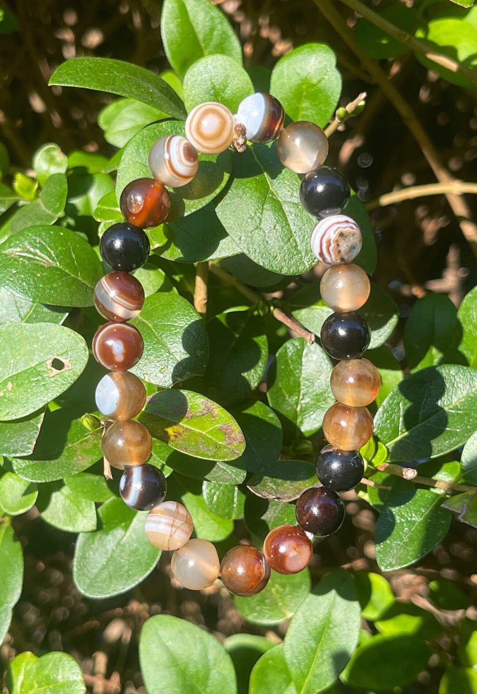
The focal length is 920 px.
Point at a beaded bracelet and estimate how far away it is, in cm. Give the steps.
Location: (336, 339)
Opposite edges: (235, 592), (249, 96)
Apparent span = √((249 - 235)² + (592 - 96)²) = 496 px
Real span ≈ 7.7 cm
Distance from the camera = focal length × real span / apparent span = 920 × 7.7 / 496 = 14.3 cm
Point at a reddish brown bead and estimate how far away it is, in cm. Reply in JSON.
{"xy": [245, 570], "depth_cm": 14.7}
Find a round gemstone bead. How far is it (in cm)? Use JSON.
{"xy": [126, 444], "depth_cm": 14.1}
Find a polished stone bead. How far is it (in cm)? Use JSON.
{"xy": [302, 146], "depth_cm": 14.3}
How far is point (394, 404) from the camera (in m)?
0.16
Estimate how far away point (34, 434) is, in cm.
14.5
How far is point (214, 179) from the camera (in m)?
0.14
